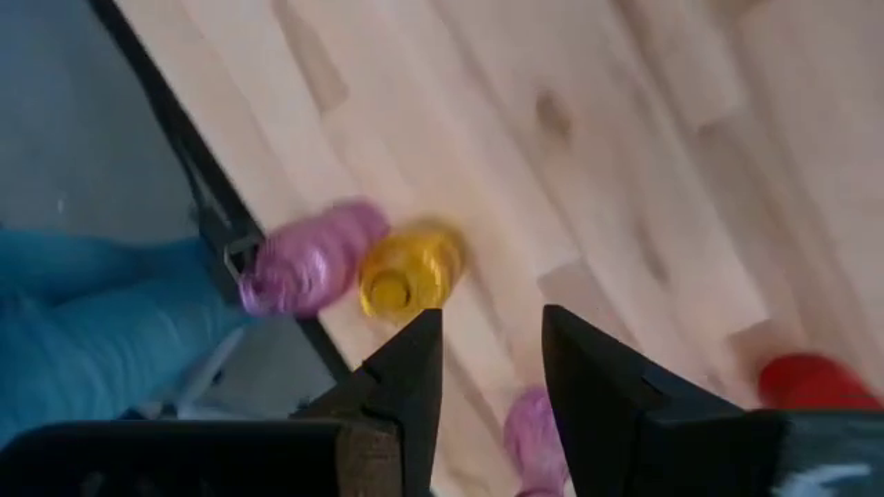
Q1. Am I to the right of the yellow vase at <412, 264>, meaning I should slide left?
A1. Yes.

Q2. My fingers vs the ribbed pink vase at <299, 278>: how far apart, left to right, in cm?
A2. Something like 10.4 cm to the left.

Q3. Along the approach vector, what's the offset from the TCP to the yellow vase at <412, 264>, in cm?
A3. 16.0 cm ahead.

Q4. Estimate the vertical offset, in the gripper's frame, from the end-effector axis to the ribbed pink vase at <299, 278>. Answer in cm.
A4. It's 5.6 cm down.

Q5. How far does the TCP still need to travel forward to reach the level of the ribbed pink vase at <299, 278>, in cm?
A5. Approx. 15.4 cm.

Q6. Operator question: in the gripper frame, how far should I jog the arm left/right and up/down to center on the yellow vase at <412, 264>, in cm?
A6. Move 3.5 cm to the left and 5.0 cm down.

